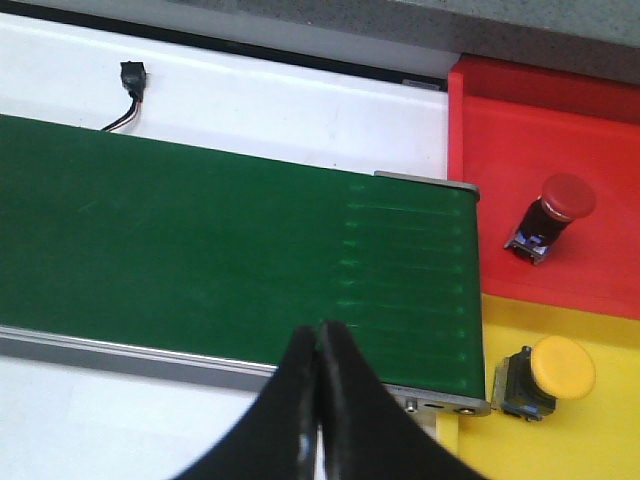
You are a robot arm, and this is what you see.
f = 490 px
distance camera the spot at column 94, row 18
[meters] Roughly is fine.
approx. 0.51 m
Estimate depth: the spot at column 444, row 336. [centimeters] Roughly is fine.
approx. 30 cm
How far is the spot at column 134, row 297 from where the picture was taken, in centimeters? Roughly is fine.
approx. 30 cm
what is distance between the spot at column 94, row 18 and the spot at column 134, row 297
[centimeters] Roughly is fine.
approx. 35 cm
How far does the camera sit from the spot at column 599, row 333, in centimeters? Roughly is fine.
approx. 38 cm
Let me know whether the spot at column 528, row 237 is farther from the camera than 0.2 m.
yes
